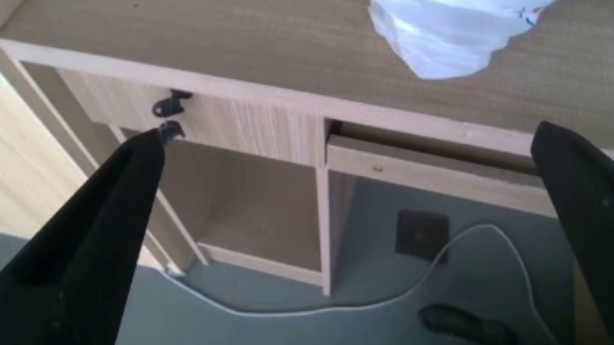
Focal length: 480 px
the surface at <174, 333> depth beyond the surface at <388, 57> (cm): 57.9
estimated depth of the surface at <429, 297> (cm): 100.7
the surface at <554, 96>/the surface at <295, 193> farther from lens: surface at <295, 193>
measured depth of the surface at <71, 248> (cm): 9.0
